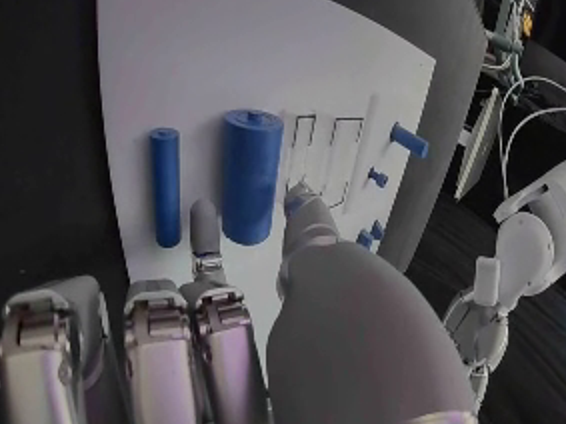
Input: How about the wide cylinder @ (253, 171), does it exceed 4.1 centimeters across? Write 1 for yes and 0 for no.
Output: 0
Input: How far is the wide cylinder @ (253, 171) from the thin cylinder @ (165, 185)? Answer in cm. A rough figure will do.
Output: Around 5 centimeters, point to point.
